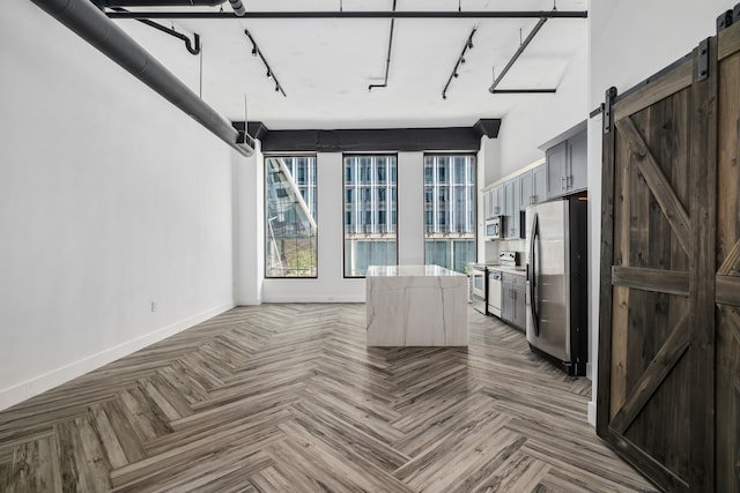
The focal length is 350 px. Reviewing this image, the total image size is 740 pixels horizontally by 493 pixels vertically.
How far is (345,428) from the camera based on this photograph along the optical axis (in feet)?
7.83

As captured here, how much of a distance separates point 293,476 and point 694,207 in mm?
2393

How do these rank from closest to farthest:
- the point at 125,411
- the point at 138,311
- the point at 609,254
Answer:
the point at 609,254 < the point at 125,411 < the point at 138,311

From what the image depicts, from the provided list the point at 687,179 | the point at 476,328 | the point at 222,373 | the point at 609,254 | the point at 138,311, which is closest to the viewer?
the point at 687,179

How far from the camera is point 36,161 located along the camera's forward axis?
301cm

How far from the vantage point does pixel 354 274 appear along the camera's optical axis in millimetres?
7895

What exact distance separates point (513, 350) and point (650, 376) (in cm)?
235

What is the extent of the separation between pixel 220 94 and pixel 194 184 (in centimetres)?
154

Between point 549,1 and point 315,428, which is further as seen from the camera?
point 549,1

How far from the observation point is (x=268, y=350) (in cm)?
423

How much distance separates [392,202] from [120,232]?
5219mm

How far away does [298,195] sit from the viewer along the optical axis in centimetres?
794

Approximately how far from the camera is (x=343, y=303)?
25.0ft

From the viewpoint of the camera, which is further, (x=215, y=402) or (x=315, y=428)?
(x=215, y=402)

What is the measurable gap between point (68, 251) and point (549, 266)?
474 centimetres

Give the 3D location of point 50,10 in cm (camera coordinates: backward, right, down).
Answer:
(-249, -225, -166)

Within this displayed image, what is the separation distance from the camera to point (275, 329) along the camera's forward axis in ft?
17.3

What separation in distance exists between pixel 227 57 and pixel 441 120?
13.6 ft

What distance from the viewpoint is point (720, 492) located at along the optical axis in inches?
59.7

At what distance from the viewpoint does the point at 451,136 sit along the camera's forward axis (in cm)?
752

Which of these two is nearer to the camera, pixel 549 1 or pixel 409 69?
pixel 549 1

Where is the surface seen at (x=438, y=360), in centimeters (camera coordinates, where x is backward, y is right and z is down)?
(-380, 74, 123)

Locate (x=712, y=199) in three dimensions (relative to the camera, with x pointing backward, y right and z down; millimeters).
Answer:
(-1561, 1508, -209)
